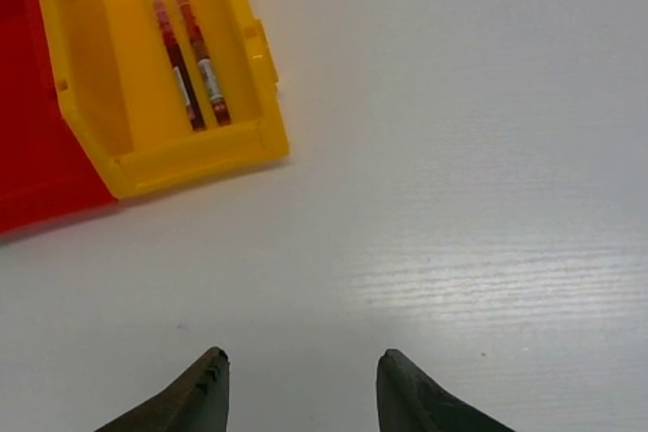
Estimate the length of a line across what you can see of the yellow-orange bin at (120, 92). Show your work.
True span ~ 12.2 cm
Edge pixels: (54, 70), (262, 29)
Span in the image = sqrt((262 - 54)**2 + (70 - 29)**2) = 212 px
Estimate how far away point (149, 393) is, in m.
0.372
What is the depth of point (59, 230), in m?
0.391
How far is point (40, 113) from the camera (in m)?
0.396
